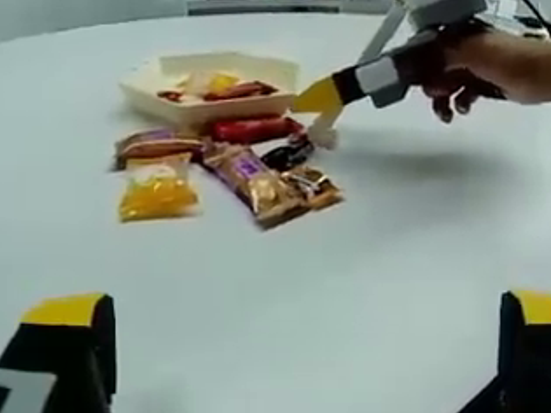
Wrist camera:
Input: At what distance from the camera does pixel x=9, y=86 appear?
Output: around 46.6 centimeters
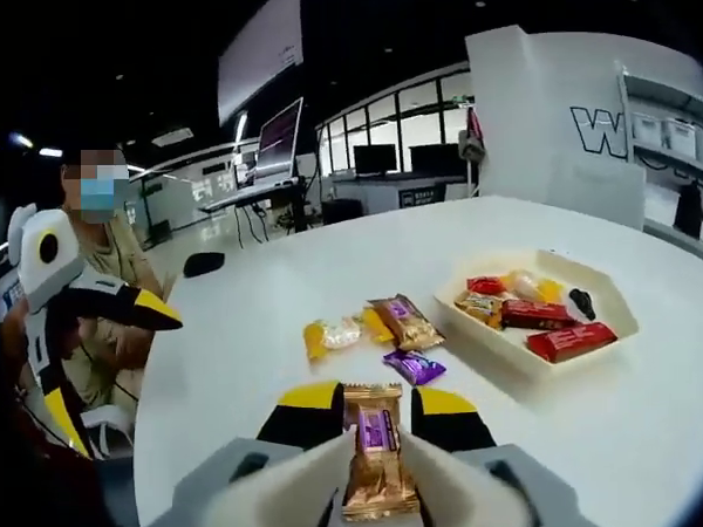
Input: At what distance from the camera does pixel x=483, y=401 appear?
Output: around 12.6 centimeters
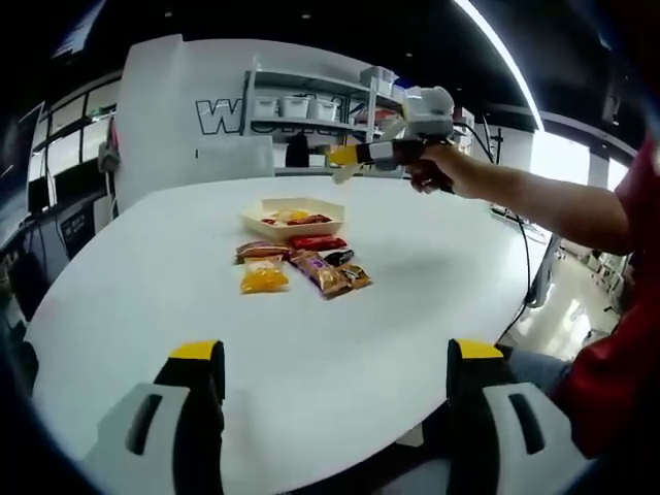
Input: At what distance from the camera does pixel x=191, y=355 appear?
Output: around 7.7 centimeters
